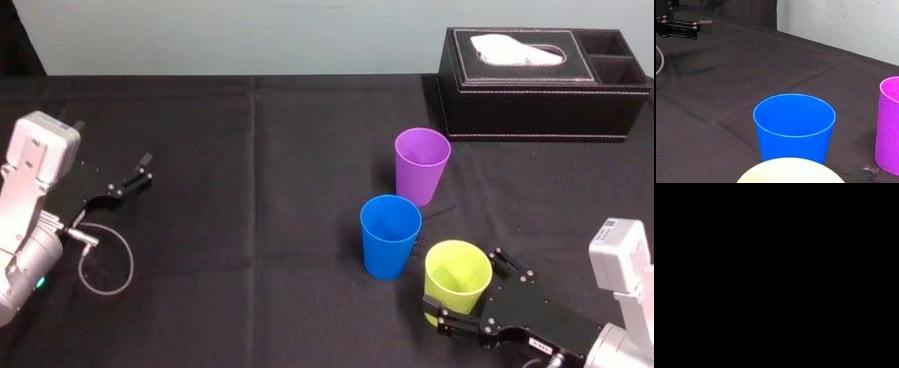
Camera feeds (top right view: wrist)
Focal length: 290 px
How far is the surface at (656, 121) from me, looking through this camera? Roughly is fine. Approx. 36 cm
How far is the surface at (837, 17) from me, looking through this camera? Roughly is fine. Approx. 91 cm
How far is the surface at (807, 158) from me, looking through this camera? Roughly is fine. Approx. 21 cm
How far is the surface at (897, 95) from me, looking through this camera? Roughly is fine. Approx. 29 cm
How far is the surface at (812, 29) from me, looking through this camera? Roughly is fine. Approx. 100 cm
